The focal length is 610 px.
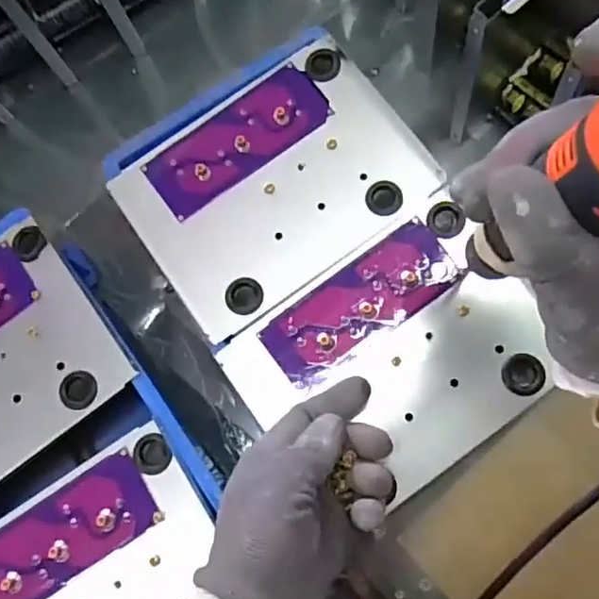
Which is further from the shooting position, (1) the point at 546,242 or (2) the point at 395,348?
(2) the point at 395,348

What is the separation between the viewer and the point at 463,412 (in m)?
0.402

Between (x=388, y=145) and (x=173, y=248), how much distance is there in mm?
170

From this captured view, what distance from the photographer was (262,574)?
0.975 ft

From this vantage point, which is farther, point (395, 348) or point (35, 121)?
point (35, 121)

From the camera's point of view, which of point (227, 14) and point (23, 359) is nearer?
point (23, 359)

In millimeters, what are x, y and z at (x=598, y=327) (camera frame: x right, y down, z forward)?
(111, 10, 229)

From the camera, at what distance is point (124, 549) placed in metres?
0.391

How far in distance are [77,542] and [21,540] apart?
3.9 centimetres

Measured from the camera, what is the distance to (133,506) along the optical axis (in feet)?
1.294

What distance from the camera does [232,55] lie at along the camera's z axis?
0.646 metres

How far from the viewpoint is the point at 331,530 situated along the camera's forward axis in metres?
0.338

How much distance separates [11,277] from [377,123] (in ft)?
0.937

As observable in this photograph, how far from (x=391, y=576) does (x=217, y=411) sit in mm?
182

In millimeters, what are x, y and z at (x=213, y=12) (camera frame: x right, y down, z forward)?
(-85, -285, 603)

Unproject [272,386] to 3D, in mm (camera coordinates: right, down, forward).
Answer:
(-18, 57, 405)

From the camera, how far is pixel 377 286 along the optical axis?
0.415 metres

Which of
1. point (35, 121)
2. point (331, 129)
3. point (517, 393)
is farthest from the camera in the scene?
point (35, 121)

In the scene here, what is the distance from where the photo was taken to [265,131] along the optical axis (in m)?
0.443

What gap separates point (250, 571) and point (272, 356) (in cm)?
14.8

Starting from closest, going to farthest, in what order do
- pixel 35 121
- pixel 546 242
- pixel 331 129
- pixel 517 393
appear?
pixel 546 242
pixel 517 393
pixel 331 129
pixel 35 121

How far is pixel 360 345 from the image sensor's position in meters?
0.409

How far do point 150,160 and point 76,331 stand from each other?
13.5cm
